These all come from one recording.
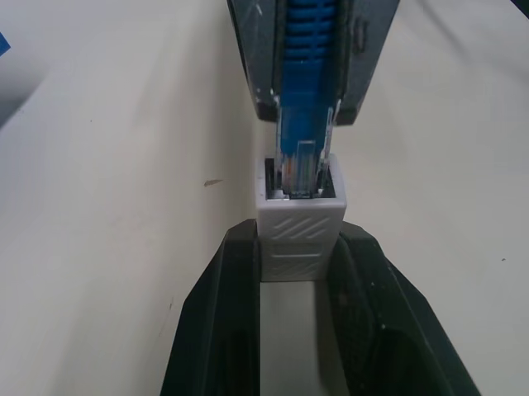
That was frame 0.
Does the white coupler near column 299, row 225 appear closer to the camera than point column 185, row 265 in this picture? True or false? True
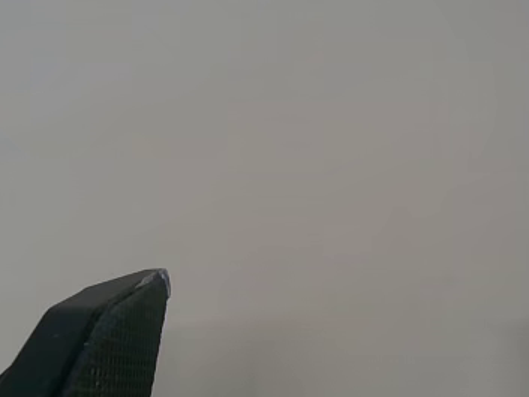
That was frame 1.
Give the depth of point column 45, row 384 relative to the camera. 6.5 centimetres
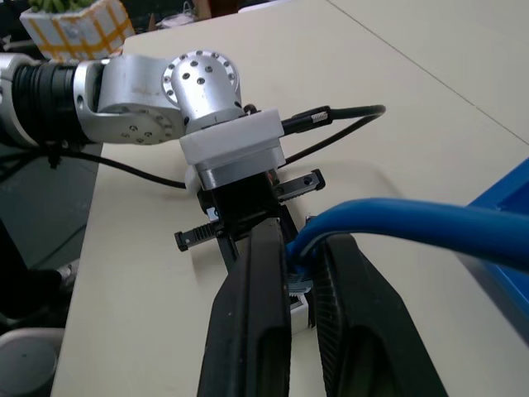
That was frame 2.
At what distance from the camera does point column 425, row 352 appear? 5.9 centimetres
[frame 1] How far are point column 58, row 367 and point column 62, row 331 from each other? 0.7 centimetres
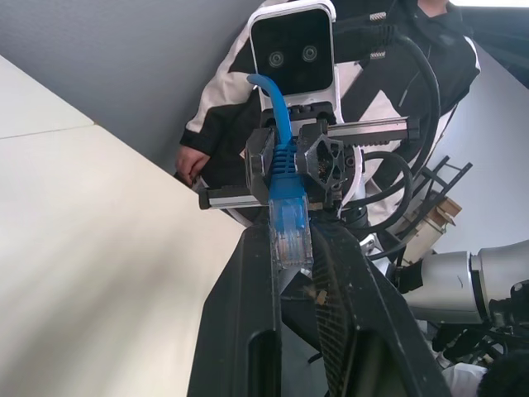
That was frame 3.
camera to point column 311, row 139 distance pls 11.9 centimetres
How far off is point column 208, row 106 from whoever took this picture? 81.3 centimetres
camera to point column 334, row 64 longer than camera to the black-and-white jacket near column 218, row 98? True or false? False
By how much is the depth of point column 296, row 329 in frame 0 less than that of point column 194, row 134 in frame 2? 8.1 centimetres
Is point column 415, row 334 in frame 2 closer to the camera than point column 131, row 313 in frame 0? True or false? True
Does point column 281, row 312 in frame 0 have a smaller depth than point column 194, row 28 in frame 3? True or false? True
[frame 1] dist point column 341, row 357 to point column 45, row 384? 6.9 centimetres
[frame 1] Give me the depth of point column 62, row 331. 7.3 centimetres
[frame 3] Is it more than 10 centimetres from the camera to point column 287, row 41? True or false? True
